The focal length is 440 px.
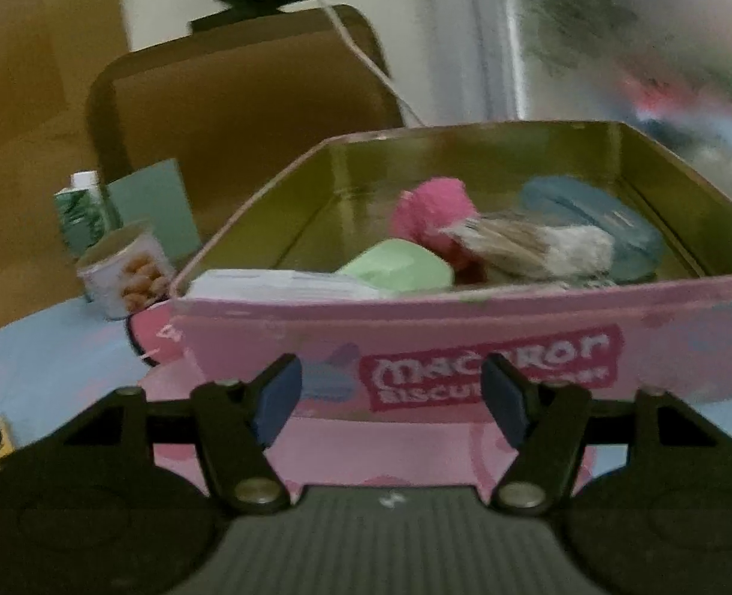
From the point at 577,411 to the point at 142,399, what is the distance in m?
0.088

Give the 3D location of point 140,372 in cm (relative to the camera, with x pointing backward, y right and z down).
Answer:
(-26.4, -14.7, 5.1)

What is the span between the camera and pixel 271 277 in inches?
7.71

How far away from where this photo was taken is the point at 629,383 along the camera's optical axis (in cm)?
16.4

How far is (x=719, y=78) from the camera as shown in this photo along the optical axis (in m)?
0.283

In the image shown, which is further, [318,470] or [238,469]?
[318,470]

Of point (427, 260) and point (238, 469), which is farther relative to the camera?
point (427, 260)

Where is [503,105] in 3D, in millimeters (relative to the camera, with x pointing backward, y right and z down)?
(-559, 191, -265)

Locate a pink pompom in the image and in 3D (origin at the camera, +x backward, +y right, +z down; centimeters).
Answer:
[430, 216], at (-28.7, 4.2, -5.3)

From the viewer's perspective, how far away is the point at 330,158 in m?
0.437

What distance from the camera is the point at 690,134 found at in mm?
345

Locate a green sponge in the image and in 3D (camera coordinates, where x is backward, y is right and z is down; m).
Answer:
[397, 270], at (-0.283, 0.020, -0.017)

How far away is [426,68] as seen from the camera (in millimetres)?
569

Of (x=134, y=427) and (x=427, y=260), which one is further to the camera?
(x=427, y=260)

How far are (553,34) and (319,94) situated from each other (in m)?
0.299

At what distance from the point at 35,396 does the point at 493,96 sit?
0.634m

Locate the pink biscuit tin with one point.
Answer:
(478, 339)

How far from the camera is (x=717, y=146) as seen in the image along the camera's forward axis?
0.320 m

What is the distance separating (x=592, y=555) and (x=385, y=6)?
62.6 cm

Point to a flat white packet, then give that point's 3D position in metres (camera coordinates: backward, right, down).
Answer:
(274, 285), at (-0.191, -0.039, -0.005)

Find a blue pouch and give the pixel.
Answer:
(592, 222)

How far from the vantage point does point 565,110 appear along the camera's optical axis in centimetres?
48.8
